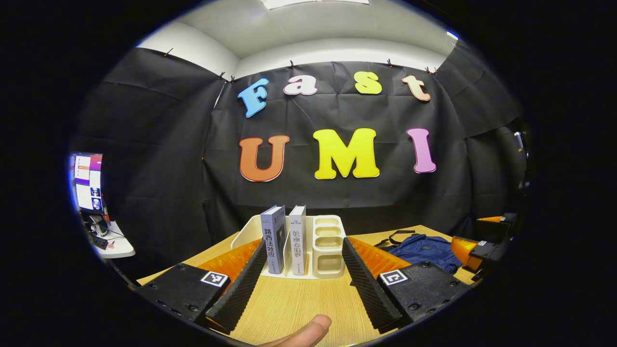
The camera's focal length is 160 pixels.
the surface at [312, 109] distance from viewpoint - 80.0 centimetres.
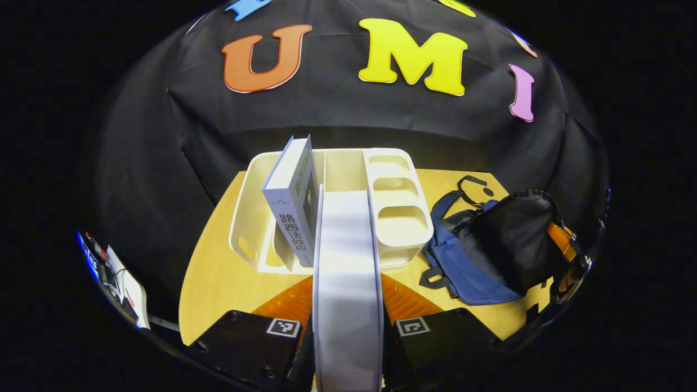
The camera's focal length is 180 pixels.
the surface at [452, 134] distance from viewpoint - 52.7 centimetres.
